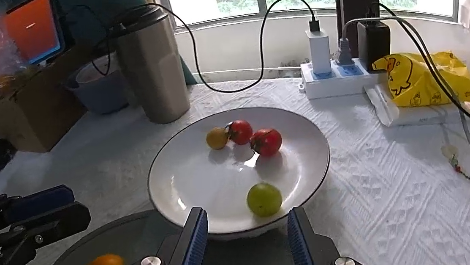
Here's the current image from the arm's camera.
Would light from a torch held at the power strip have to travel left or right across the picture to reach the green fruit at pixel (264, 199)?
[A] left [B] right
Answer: A
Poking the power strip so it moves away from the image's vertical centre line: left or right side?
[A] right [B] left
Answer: B
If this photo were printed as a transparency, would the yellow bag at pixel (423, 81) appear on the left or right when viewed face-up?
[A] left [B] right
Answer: B
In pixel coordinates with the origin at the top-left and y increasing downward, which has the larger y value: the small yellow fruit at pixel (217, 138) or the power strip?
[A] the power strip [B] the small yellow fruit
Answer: B
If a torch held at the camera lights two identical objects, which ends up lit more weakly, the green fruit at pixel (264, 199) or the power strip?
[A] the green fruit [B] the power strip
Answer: B
